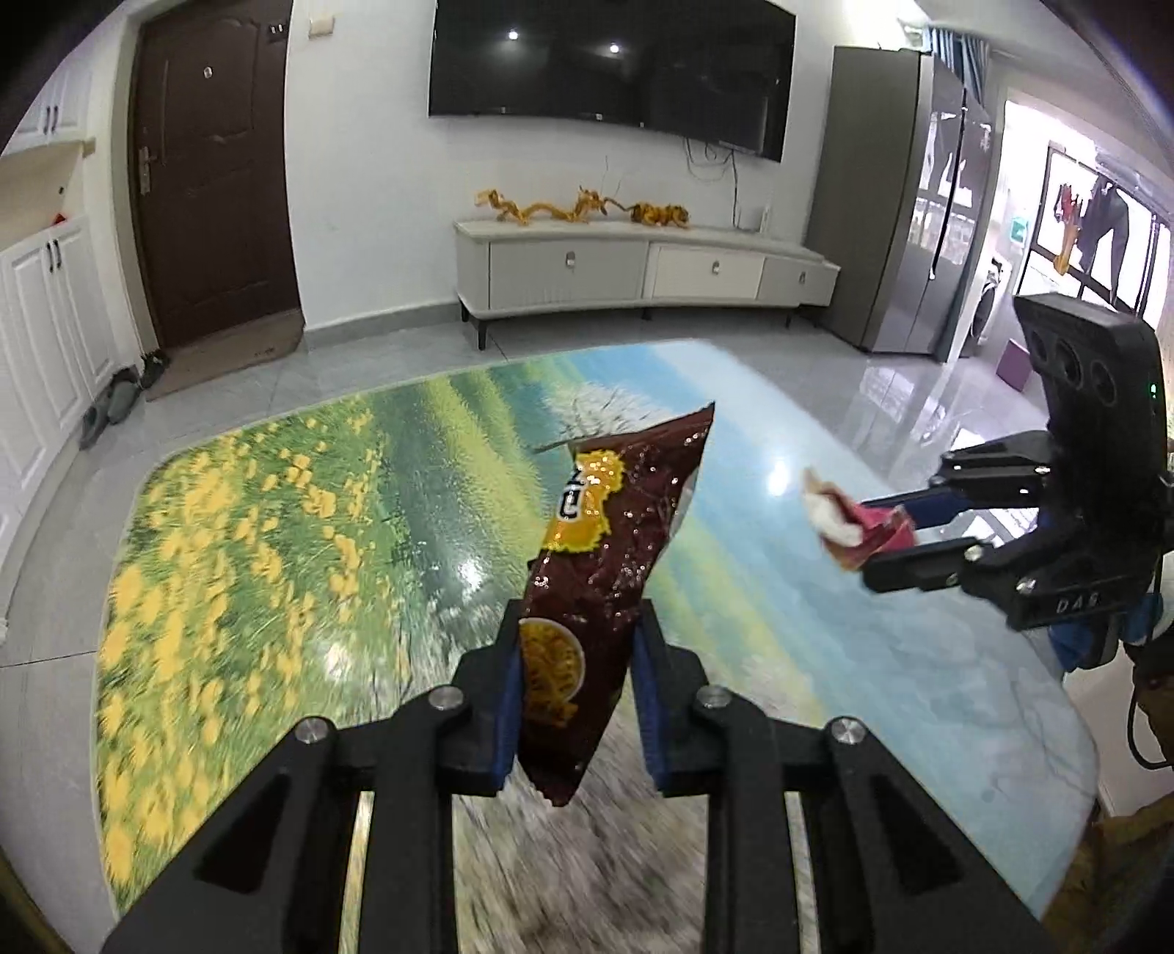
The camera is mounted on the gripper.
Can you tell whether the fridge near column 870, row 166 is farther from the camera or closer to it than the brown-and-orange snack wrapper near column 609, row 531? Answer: Farther
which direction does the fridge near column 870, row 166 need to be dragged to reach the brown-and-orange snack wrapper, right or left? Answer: Left
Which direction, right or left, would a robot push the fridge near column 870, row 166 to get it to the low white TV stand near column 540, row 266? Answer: Left
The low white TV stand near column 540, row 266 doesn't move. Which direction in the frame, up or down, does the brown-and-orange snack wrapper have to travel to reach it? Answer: Up
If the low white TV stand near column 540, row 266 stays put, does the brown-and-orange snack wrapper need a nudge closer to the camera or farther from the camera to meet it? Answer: Farther
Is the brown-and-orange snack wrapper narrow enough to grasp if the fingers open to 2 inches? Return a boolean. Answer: True
